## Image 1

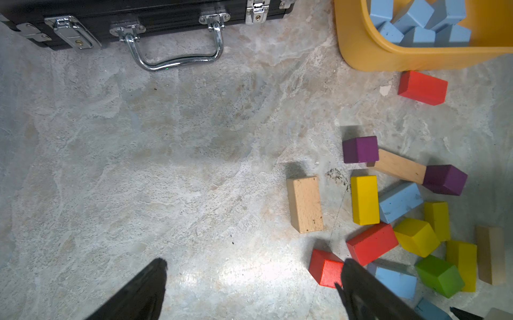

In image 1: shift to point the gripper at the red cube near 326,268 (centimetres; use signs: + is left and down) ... (-9, +11)
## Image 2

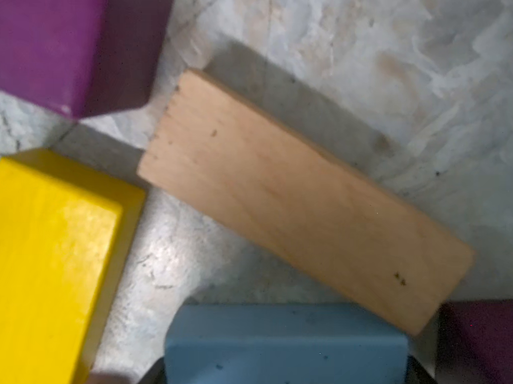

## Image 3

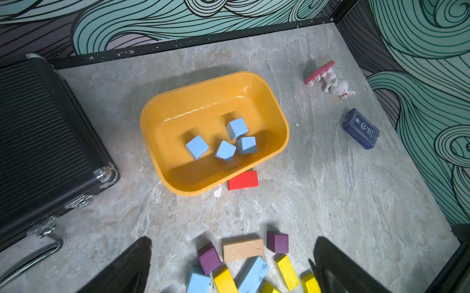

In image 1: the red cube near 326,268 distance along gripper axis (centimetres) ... 7
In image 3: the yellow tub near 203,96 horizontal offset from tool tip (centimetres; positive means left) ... +6
